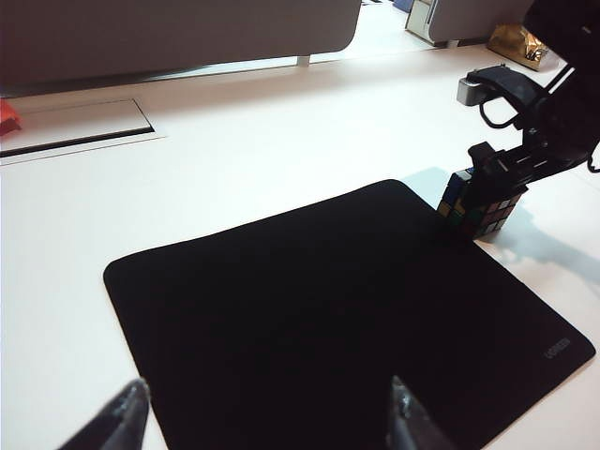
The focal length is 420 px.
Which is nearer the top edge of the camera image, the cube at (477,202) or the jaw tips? The cube at (477,202) is closer to the top edge than the jaw tips.
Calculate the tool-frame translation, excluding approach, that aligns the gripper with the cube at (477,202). Move 19 centimeters right and 12 centimeters down.
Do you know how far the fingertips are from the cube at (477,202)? I estimate 42 centimeters.
